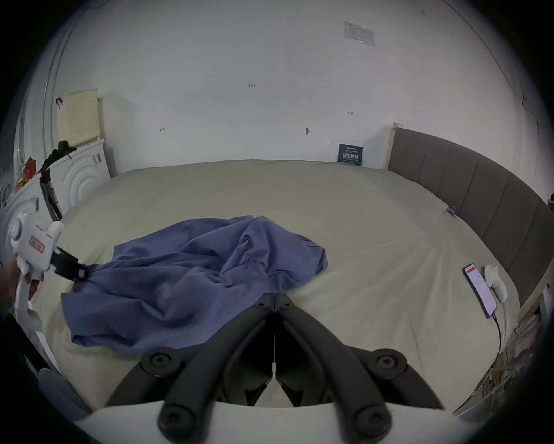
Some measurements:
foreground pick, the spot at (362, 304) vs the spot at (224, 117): The spot at (362, 304)
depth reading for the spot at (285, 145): 37 in
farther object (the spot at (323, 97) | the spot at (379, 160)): The spot at (379, 160)
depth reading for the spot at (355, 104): 30 in
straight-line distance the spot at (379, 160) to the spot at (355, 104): 17 in
